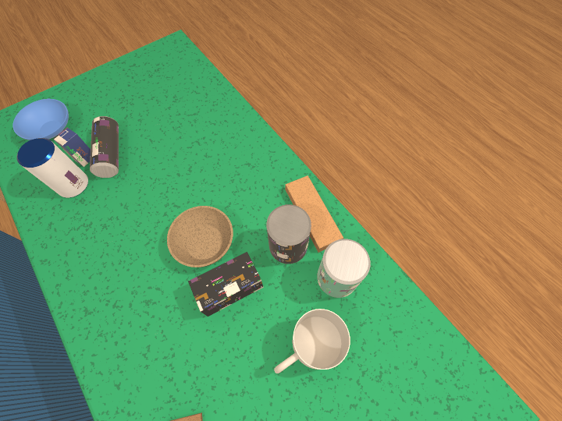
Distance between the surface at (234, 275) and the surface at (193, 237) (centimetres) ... 14.2 centimetres
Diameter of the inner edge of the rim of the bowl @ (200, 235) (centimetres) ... 11.4 centimetres
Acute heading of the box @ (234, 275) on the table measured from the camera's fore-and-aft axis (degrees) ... 63°
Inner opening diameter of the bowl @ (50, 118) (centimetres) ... 11.5 centimetres
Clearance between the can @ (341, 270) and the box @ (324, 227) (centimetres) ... 2.1 centimetres
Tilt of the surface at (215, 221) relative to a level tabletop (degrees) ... 52°
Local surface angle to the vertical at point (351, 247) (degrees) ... 90°
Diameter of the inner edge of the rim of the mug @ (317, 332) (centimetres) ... 8.2 centimetres
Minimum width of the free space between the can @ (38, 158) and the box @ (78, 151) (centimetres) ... 1.4 centimetres
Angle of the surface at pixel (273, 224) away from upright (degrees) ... 89°
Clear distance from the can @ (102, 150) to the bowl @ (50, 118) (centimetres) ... 6.1 centimetres
